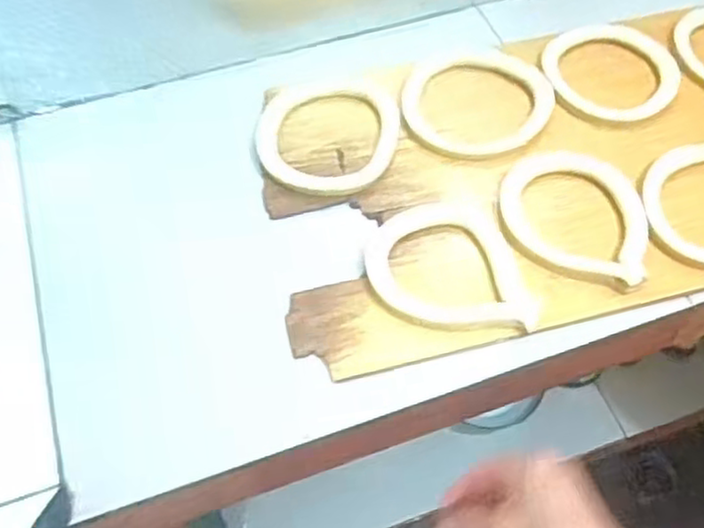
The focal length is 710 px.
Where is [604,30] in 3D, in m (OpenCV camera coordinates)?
(0.327, -0.301, 0.917)

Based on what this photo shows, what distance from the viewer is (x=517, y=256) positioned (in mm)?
716

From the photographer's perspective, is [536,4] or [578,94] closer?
[578,94]

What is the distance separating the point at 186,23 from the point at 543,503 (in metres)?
0.779

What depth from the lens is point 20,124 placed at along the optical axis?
89.8 centimetres

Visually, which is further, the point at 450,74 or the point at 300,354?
the point at 450,74

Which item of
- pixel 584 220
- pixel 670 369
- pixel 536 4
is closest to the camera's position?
pixel 584 220

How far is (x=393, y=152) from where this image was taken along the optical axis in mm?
815

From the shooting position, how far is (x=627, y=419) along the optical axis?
1103 millimetres

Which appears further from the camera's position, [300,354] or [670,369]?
[670,369]

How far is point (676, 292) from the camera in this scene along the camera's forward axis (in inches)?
27.29

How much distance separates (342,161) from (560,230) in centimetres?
25.4

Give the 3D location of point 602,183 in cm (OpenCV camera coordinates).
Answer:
(27.0, -8.7, 76.3)

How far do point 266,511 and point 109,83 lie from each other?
61.5 cm

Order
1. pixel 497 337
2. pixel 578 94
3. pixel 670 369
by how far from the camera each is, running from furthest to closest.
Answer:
pixel 670 369 > pixel 578 94 > pixel 497 337

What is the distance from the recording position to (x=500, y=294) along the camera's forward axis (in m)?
0.694

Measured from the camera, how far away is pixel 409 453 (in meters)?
1.066

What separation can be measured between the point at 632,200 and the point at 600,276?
10.7 cm

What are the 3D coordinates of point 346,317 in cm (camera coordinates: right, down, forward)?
(-0.5, 5.2, 69.2)

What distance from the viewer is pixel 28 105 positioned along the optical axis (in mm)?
907

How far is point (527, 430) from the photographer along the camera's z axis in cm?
107.9

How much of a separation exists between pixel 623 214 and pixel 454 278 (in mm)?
196

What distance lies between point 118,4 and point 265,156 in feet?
0.980
